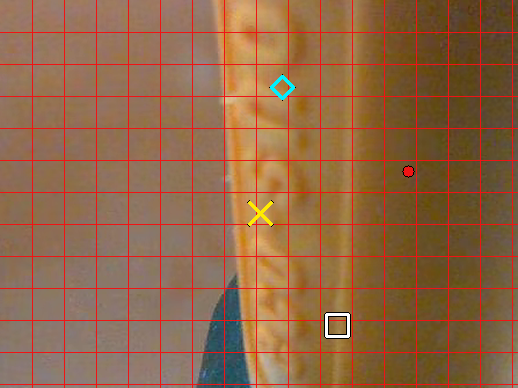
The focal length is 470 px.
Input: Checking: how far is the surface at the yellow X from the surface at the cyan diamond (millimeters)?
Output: ~17 mm
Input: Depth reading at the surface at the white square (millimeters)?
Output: ~59 mm
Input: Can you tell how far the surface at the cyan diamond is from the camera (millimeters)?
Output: ~51 mm
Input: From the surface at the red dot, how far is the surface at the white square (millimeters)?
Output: ~23 mm
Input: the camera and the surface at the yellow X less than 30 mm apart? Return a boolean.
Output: false
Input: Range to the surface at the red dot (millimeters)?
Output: ~47 mm
